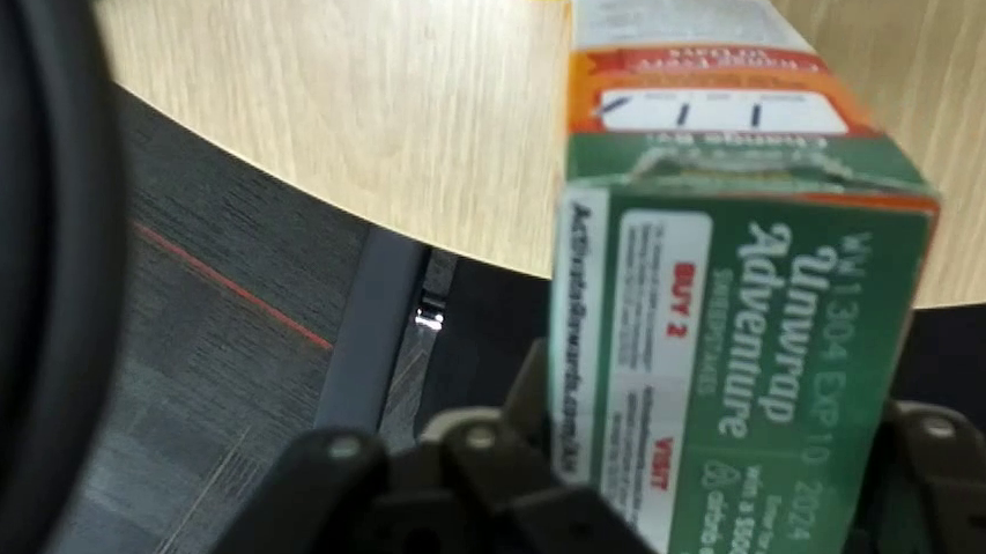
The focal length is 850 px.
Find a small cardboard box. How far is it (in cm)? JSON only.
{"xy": [751, 207], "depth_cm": 10.7}
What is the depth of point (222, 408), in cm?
135.1
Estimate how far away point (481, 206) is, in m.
0.354
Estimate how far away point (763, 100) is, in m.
0.135
